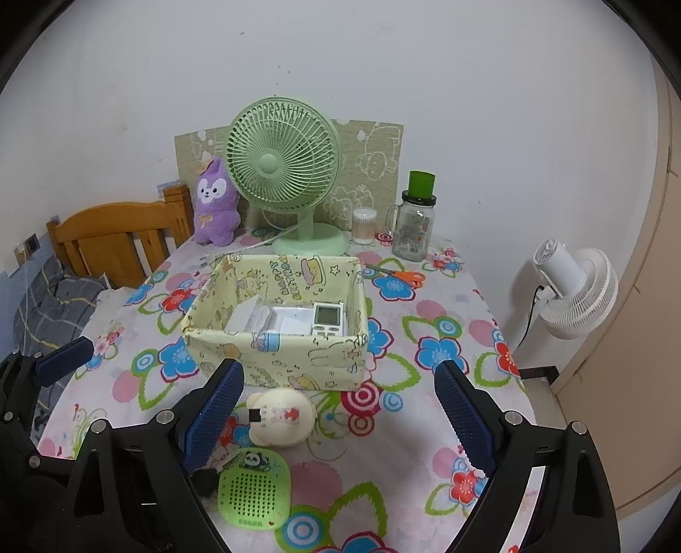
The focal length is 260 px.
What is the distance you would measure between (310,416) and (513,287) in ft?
2.61

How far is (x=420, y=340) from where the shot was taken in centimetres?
36.7

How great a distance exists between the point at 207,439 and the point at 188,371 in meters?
0.29

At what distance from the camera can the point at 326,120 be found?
33.7 centimetres

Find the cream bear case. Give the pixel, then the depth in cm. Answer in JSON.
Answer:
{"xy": [279, 419], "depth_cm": 25.6}

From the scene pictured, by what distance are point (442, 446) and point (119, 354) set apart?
0.48 m

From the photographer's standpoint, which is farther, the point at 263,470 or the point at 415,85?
the point at 415,85

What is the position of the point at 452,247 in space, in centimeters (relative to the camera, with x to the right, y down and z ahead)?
(28.8, -11.3, 61.6)

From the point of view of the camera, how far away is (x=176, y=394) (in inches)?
10.78

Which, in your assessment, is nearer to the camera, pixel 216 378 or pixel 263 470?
pixel 216 378

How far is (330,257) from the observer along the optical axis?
357mm

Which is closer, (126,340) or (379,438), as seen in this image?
(379,438)

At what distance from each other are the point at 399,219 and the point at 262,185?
11.06 inches

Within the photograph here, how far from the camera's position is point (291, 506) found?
0.18 m

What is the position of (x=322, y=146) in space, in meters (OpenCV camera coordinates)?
(-0.025, -0.226, 0.364)

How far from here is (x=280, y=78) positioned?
1.456ft

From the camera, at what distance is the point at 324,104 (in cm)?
48.5

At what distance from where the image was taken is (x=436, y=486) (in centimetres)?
20.0
